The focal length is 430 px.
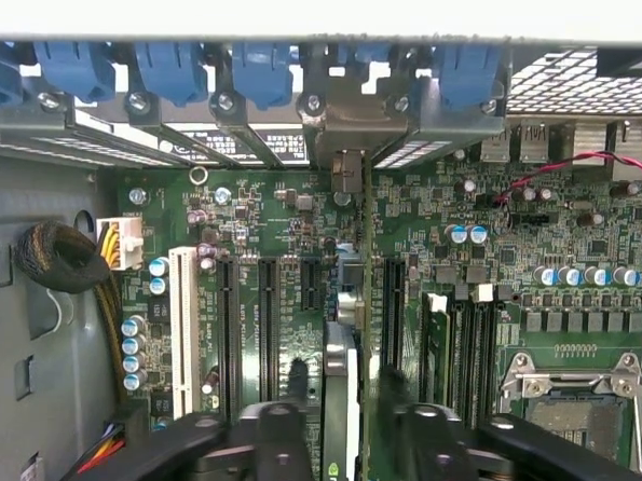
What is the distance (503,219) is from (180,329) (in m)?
0.166

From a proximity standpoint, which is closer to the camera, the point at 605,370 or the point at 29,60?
the point at 29,60

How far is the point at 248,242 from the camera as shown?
21.0 cm

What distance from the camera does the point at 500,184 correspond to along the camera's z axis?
207 millimetres

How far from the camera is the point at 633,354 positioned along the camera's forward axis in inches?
8.42

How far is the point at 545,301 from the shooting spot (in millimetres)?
212

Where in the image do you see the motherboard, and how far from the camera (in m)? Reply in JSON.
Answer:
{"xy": [517, 230], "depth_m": 0.210}

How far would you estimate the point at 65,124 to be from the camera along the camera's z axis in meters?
0.100

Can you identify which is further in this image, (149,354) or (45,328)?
(149,354)

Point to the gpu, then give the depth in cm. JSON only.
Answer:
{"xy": [343, 358], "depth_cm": 14.2}

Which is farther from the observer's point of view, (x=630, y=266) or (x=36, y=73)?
(x=630, y=266)

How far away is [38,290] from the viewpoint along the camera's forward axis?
0.161 metres

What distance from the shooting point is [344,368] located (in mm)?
140

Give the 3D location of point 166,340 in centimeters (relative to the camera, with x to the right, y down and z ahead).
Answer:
(-7.8, 5.0, 21.3)

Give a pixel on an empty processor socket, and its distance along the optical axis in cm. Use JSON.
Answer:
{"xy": [572, 402], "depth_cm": 21.5}

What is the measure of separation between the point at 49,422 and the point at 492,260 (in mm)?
209

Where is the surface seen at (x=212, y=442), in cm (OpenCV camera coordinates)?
(-2.3, 4.3, 9.0)

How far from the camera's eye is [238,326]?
212 millimetres

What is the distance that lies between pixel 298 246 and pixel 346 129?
0.116 metres

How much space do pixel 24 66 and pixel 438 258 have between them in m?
0.177
